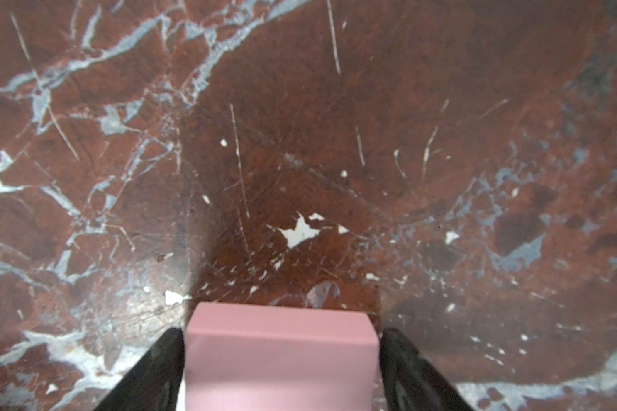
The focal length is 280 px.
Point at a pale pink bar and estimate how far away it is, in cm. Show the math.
Location: (276, 363)
Edges: (186, 357), (377, 370)
Size in the image = √((377 − 186)² + (370 − 357)²) = 191 px
Real size ≈ 5.9 cm
Depth = focal length × real size / size in the image = 280 × 5.9 / 191 = 8.6 cm
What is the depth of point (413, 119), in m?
0.09
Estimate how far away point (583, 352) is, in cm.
10.3
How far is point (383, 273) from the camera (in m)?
0.10
